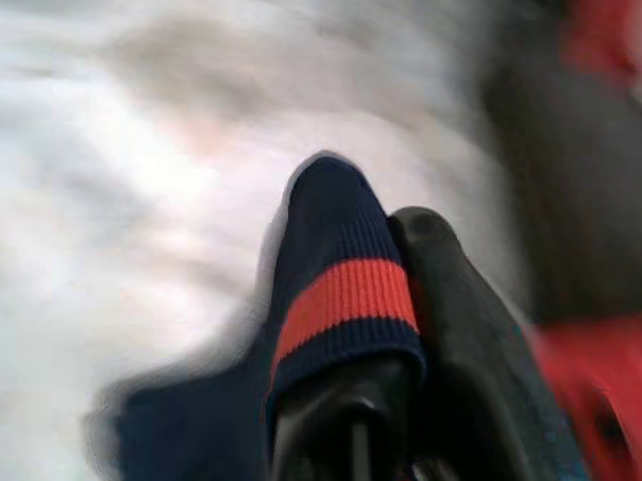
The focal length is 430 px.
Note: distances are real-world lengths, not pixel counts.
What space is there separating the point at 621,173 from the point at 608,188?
41 millimetres

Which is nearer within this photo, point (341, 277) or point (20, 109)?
point (341, 277)

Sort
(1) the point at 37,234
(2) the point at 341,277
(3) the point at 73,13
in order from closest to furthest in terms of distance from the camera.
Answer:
1. (2) the point at 341,277
2. (1) the point at 37,234
3. (3) the point at 73,13

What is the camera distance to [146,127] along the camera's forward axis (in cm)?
87.0

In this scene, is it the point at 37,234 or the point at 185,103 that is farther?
the point at 185,103

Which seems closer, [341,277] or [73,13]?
[341,277]

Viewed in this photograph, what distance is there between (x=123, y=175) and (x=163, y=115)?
0.158m

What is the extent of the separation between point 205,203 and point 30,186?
312 millimetres

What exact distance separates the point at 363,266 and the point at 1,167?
93.0cm

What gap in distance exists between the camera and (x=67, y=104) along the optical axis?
2.737 ft

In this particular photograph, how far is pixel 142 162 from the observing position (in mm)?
846

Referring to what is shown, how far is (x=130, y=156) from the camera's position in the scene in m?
0.843

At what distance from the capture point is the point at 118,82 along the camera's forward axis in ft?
2.883

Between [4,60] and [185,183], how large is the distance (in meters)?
0.409

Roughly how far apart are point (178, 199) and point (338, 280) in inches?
33.05

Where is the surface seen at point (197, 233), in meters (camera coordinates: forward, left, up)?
(0.840, 0.241, 0.013)

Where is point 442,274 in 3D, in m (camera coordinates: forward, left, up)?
(0.064, -0.018, -0.005)

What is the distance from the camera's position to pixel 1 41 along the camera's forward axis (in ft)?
2.713

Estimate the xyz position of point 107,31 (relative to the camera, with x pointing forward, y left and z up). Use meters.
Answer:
(0.908, 0.458, 0.449)

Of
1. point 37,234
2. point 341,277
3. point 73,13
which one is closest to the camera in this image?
point 341,277

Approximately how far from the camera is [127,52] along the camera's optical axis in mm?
907

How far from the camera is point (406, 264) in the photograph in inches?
2.69

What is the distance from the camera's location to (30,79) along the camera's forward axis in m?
0.825
